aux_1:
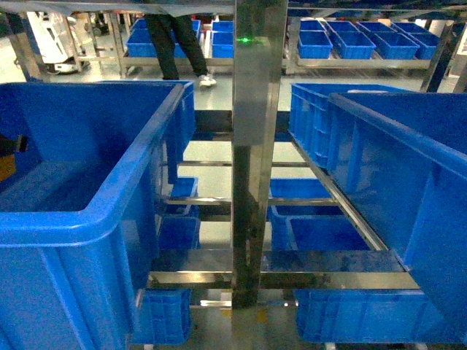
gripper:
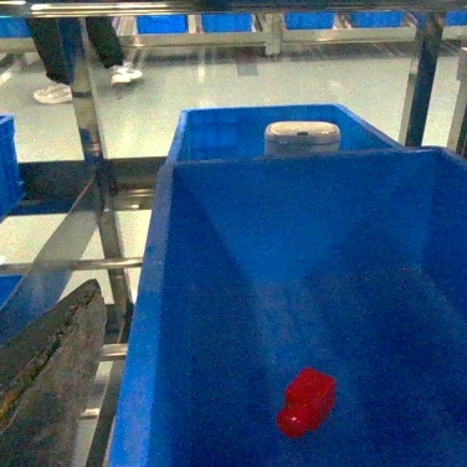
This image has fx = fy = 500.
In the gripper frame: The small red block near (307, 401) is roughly 4.3 cm across.
